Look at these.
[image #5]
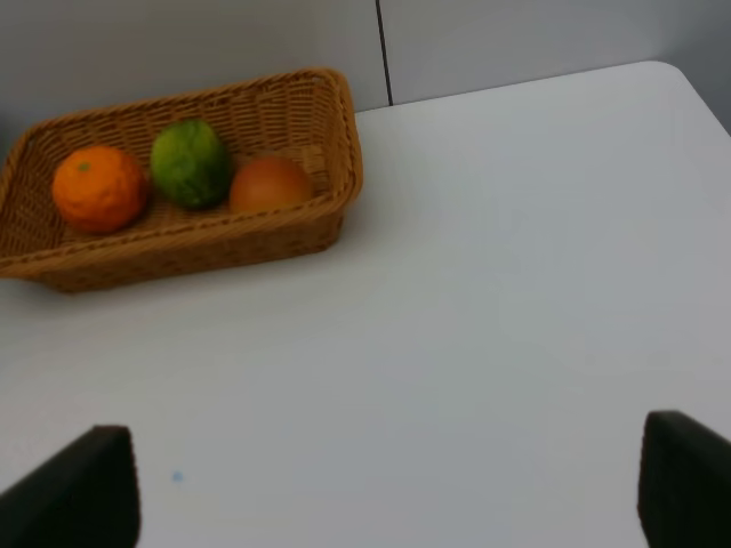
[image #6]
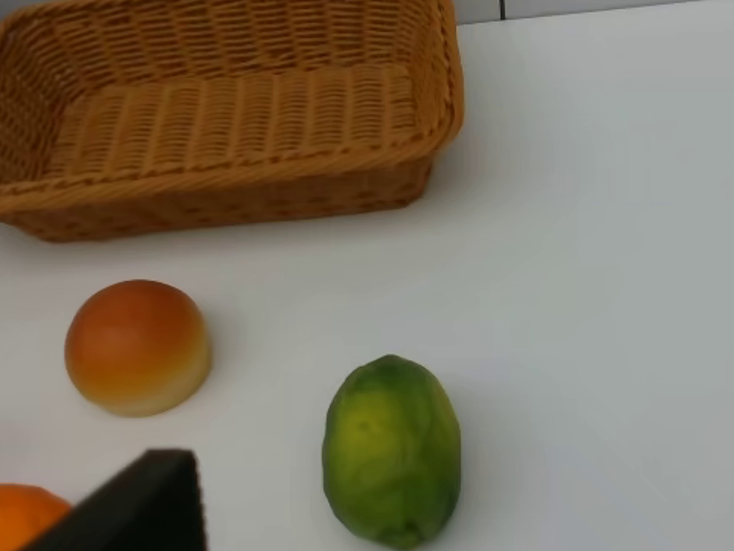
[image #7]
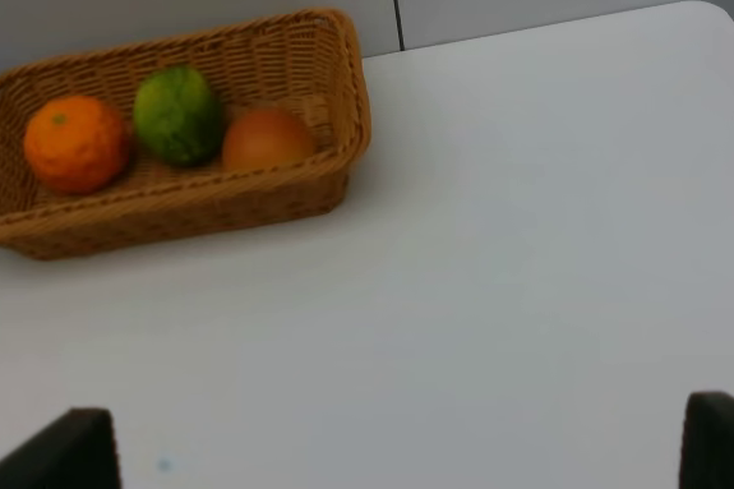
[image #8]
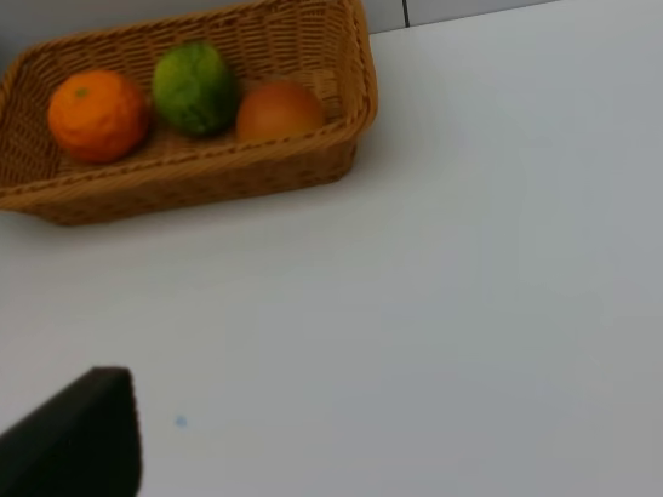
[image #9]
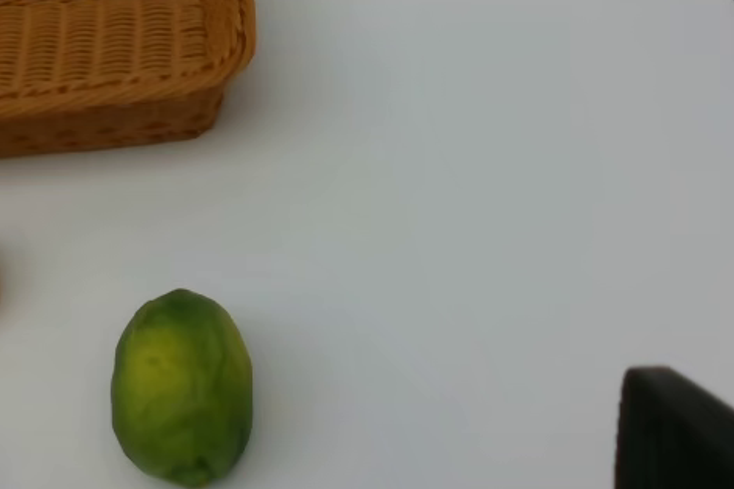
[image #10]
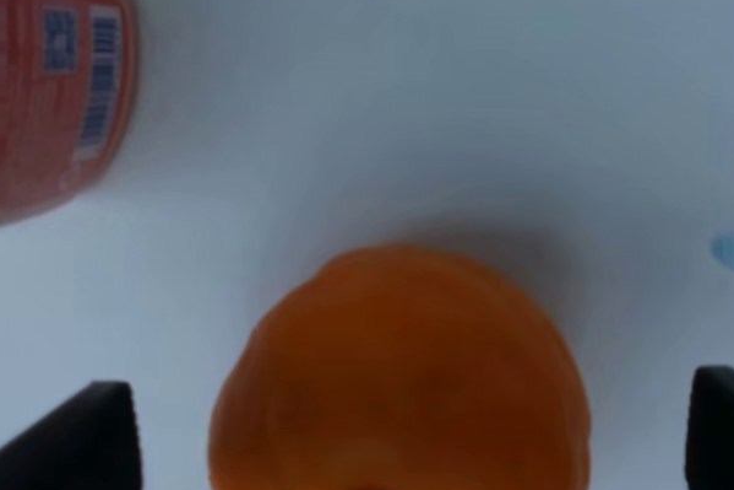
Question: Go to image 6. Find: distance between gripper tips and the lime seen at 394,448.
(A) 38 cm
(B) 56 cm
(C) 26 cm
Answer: C

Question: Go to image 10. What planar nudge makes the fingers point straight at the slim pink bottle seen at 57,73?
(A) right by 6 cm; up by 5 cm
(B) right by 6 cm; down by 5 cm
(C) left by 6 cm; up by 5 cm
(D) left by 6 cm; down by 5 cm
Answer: C

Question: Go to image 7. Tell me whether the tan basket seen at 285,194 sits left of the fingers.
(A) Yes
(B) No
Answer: A

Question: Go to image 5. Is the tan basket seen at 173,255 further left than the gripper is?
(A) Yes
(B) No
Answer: A

